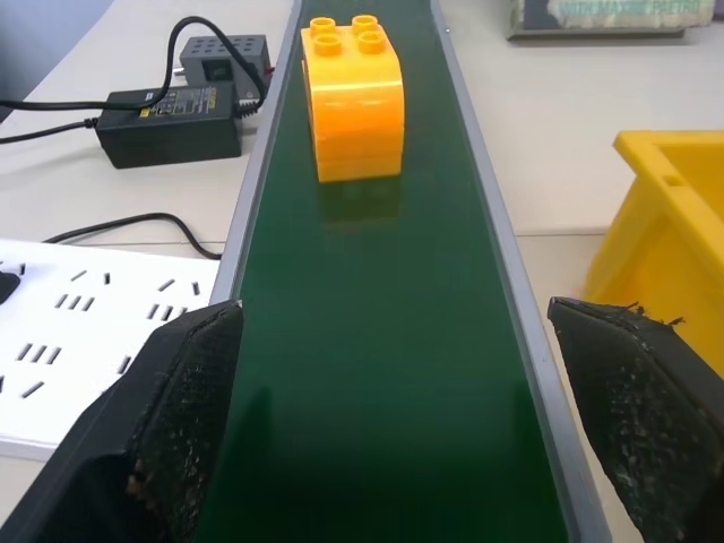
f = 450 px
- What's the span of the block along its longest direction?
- 0.063 m.
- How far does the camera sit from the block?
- 0.158 m.
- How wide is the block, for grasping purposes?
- 0.033 m.
